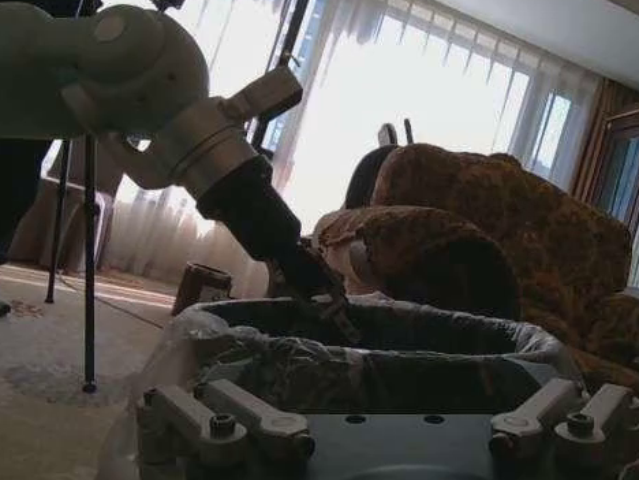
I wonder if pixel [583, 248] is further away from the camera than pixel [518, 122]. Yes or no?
no

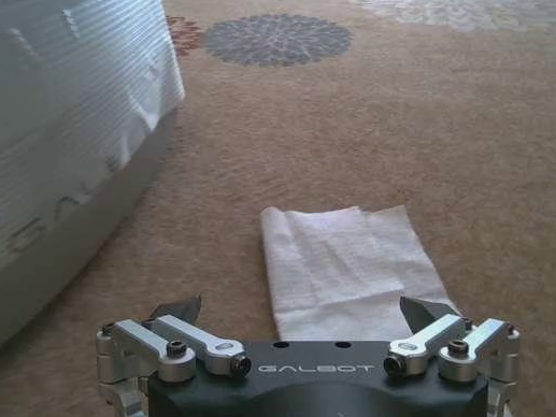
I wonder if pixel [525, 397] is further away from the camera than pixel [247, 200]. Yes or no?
no

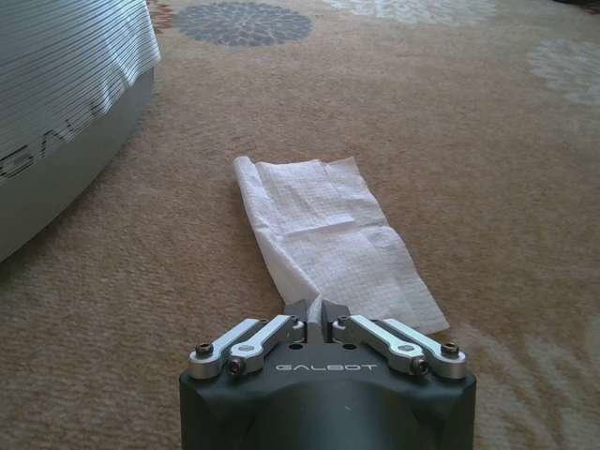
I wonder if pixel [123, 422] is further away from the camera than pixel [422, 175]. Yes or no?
no

